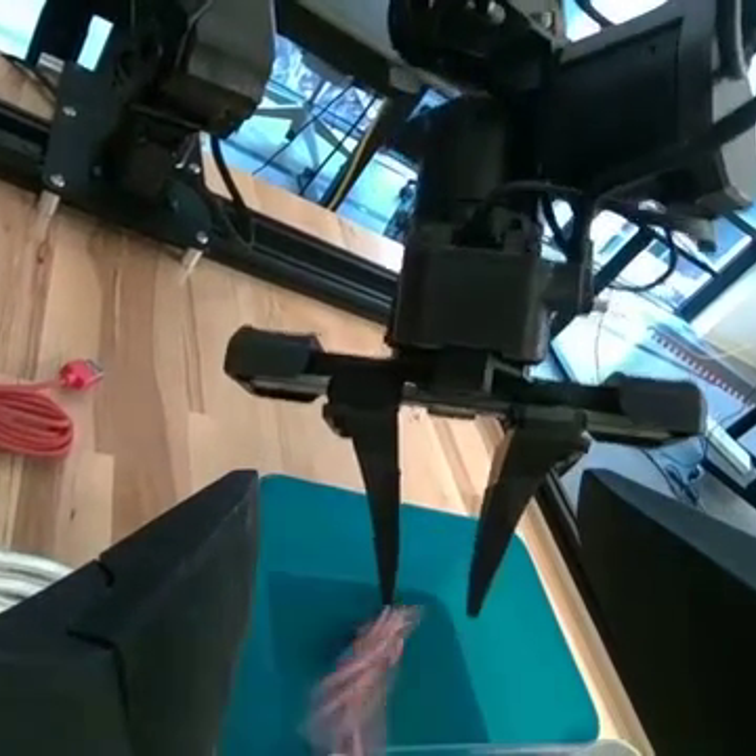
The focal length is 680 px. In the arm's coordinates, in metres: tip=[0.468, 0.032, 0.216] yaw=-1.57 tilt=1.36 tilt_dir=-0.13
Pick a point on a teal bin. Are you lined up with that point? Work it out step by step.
Teal bin: pixel (490, 689)
Going straight down, the gripper lands: below the image
Offset right in the image ≈ 0.200 m
Offset up in the image ≈ 0.140 m
Image right, in the arm's axes = (cos(yaw), sin(yaw)) = (cos(-1.57), sin(-1.57)) = (0.001, -1.000)
Image up, in the arm's axes = (-sin(yaw), cos(yaw)) = (1.000, 0.001)
Move = offset right × image right + offset up × image up = 0.200 × (0.001, -1.000) + 0.140 × (1.000, 0.001) = (0.140, -0.200) m
New position = tip + move = (0.468, 0.032) + (0.140, -0.200) = (0.608, -0.168) m
Length of the move = √(0.140² + (-0.200)²) = 0.244 m
Lined up (within 0.02 m)? 0.244 ≥ 0.02, so no
